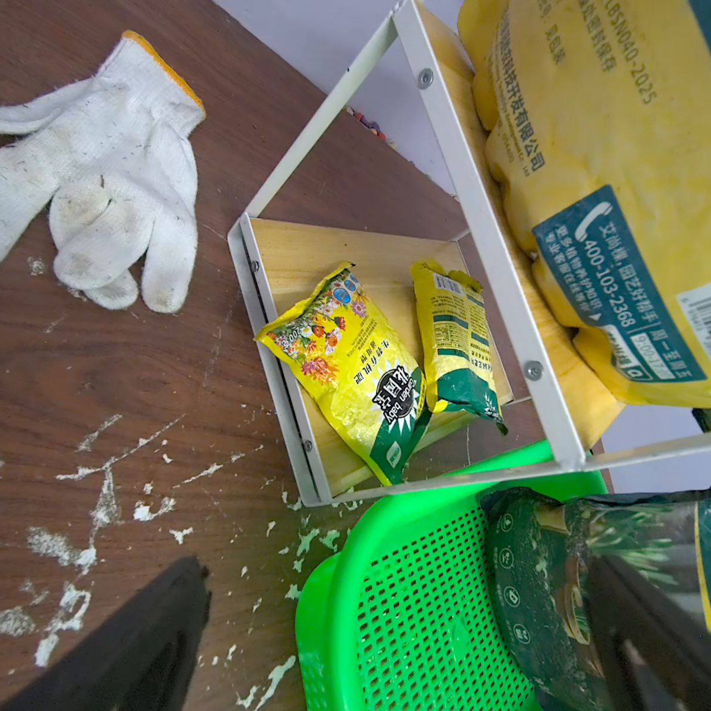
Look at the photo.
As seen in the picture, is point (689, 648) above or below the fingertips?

Below

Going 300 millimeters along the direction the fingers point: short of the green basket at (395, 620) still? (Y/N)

N

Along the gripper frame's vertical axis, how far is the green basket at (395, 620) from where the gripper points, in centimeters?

Down: 21.8 centimeters

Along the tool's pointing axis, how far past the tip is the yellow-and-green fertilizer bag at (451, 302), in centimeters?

30.3 centimeters

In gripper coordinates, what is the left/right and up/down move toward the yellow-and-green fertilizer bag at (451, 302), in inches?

Right: 2.3 inches, down: 1.9 inches

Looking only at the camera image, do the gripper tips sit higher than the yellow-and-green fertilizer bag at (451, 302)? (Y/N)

N

